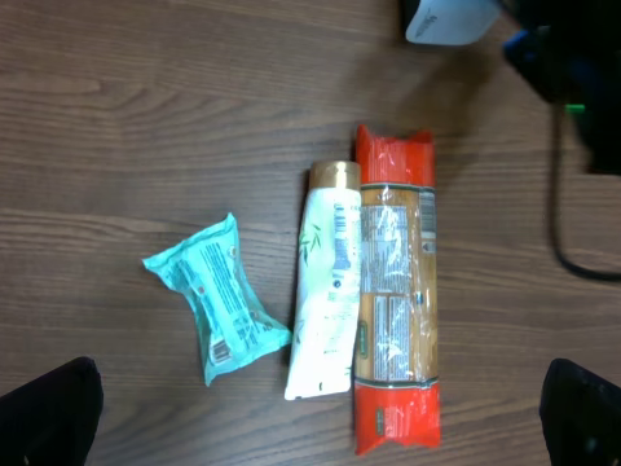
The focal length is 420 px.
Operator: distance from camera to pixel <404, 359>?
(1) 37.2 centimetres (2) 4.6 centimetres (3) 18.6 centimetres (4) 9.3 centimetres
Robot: 1
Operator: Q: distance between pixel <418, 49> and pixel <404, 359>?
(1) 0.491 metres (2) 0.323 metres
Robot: 2
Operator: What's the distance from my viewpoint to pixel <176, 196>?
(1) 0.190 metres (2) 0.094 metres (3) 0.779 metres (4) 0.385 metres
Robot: 4
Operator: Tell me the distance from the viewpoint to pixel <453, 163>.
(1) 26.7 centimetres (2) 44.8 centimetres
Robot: 2
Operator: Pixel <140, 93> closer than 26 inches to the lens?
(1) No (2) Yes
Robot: 2
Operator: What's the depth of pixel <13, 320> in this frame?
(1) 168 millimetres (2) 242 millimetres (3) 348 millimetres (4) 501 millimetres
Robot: 3
